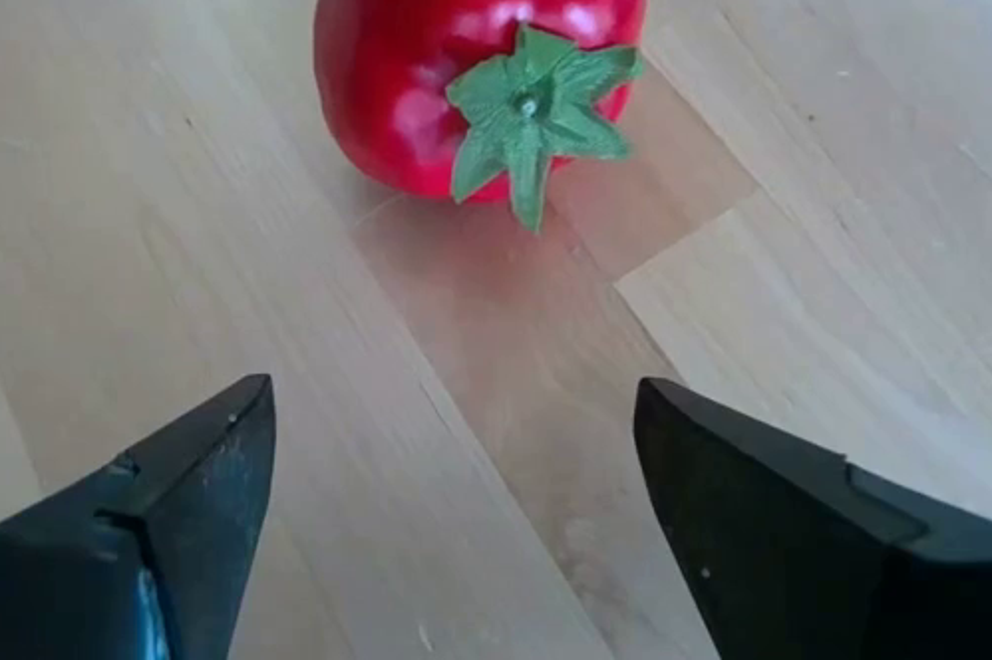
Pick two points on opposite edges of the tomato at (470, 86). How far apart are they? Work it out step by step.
Actual span ≈ 6.3 cm
Edge pixels: (319, 86), (627, 86)
Span in pixels = 627 - 319 = 308 px
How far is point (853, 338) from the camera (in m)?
0.15
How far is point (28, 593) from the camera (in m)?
0.04
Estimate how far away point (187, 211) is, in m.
0.17
